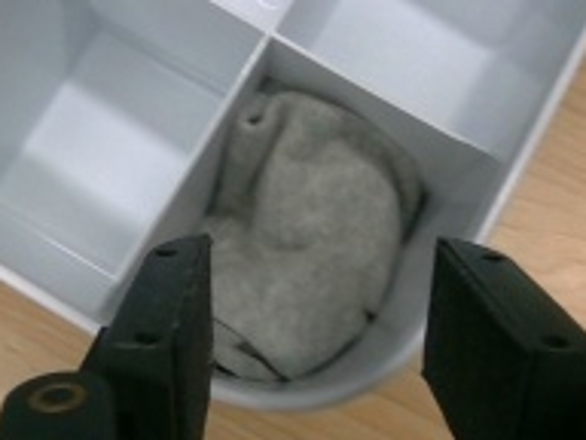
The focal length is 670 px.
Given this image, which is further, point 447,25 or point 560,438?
point 447,25

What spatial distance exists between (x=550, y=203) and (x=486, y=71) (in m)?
0.047

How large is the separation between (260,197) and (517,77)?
8.1 centimetres

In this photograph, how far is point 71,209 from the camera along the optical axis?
0.205 m

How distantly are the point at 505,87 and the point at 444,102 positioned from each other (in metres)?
0.022

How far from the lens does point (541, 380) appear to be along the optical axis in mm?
71

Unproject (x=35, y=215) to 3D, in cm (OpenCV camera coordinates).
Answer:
(-8.0, -0.1, 20.3)

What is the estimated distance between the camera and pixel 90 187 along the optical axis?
0.207 metres

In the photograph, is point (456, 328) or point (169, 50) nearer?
point (456, 328)

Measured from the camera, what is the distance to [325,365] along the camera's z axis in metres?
0.178

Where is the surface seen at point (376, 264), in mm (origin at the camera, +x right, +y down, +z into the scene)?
(23, 12, 181)

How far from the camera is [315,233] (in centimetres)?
18.1

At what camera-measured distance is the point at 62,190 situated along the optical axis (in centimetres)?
20.6

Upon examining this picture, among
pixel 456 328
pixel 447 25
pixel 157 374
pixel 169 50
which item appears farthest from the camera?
pixel 447 25

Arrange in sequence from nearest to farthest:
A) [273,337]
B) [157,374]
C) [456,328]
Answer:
[157,374]
[456,328]
[273,337]

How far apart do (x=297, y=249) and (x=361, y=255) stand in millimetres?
17

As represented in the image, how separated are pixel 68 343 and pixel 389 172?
0.353 feet

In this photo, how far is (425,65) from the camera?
22.3cm

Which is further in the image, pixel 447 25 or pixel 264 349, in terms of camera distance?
pixel 447 25

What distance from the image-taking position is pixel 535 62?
0.583 ft

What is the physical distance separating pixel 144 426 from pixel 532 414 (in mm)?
43

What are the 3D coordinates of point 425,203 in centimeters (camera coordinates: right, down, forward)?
(3.8, -0.4, 19.4)

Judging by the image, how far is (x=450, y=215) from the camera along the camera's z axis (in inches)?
7.14
